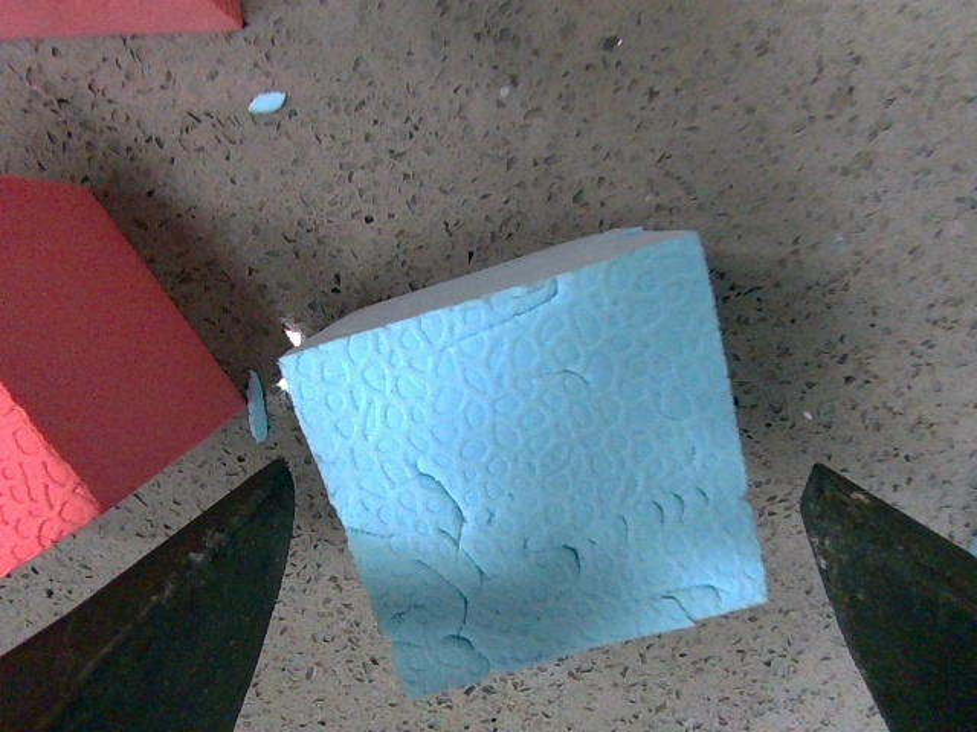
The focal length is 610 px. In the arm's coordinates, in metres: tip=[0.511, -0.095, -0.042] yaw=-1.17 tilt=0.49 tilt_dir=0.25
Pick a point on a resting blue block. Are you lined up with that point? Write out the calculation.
Resting blue block: pixel (521, 423)
Where the gripper would land: (549, 485)
Gap right in the image ≈ -0.008 m
Gap up in the image ≈ 0.012 m
Image right, in the arm's axes = (cos(yaw), sin(yaw)) = (cos(-1.17), sin(-1.17)) = (0.390, -0.921)
Image up, in the arm's axes = (-sin(yaw), cos(yaw)) = (0.921, 0.390)
Move = gap right × image right + gap up × image up = -0.008 × (0.390, -0.921) + 0.012 × (0.921, 0.390) = (0.008, 0.012) m
Goal = tip + move = (0.511, -0.095) + (0.008, 0.012) = (0.519, -0.083) m
Distance to move = √(0.008² + 0.012²) = 0.014 m
Lined up (within 0.02 m)? 0.014 < 0.02, so yes
